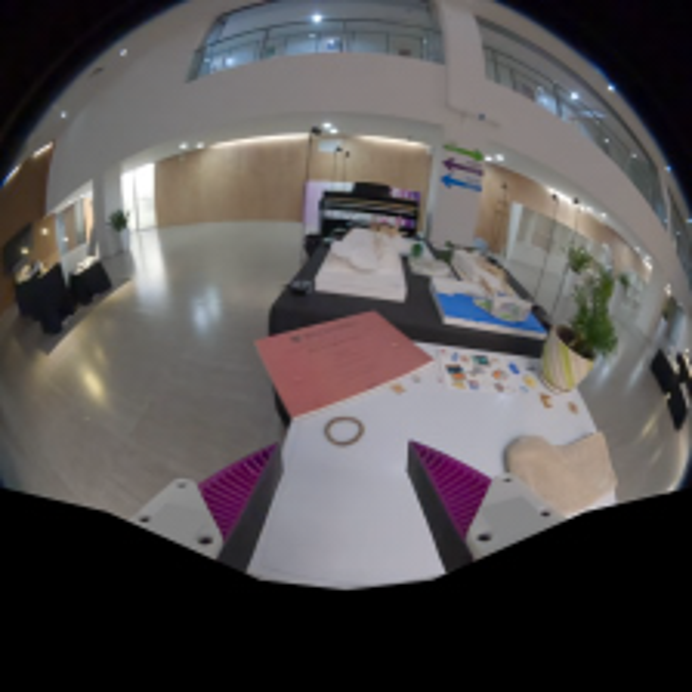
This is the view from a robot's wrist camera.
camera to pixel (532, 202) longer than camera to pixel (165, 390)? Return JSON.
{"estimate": true}

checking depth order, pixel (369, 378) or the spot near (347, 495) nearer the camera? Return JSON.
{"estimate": "spot near (347, 495)"}

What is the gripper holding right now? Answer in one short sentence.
The gripper is open and isn't holding anything.

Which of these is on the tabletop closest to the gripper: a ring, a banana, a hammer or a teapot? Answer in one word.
Ring

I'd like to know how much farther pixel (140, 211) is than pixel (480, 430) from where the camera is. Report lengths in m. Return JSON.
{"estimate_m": 4.22}

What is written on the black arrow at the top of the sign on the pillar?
The top arrow is green, not black, and any writing on it is too blurry to read.

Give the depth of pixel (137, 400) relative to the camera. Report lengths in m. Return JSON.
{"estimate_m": 1.31}

